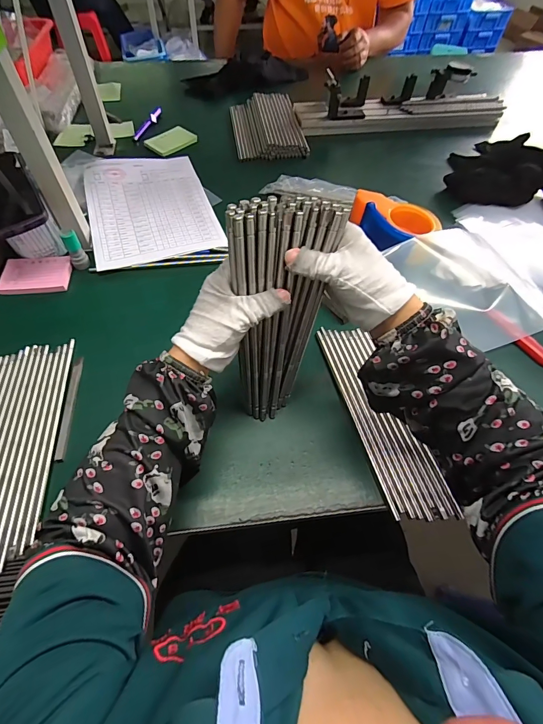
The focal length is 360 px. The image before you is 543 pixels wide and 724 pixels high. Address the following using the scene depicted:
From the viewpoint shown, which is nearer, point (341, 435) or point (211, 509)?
point (211, 509)

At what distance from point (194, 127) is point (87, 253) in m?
0.429

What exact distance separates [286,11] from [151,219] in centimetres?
93.2

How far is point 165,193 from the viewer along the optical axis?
2.128 feet

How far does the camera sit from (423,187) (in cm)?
71.3

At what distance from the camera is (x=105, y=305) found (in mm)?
563

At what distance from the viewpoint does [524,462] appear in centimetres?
28.2

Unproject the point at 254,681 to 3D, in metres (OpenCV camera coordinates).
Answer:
(-0.009, 0.151, 0.183)

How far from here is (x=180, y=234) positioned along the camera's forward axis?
589mm

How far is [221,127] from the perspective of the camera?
0.771m

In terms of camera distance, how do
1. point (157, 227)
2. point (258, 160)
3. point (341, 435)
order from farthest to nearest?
point (258, 160), point (157, 227), point (341, 435)

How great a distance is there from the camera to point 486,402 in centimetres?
29.2

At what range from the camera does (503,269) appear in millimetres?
553

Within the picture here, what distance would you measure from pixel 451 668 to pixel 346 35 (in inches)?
48.79

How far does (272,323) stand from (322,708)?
265 mm

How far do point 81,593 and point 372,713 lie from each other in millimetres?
177

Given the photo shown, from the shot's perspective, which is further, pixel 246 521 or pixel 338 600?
pixel 246 521

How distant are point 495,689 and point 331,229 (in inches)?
11.09

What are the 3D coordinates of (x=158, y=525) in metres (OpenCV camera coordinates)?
(-0.095, 0.136, 0.310)

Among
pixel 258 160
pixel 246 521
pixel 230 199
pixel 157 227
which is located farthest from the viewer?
pixel 258 160

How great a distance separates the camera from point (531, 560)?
0.243m

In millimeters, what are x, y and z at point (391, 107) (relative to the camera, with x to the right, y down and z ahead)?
(269, -576, 789)

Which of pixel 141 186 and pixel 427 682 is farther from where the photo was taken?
pixel 141 186
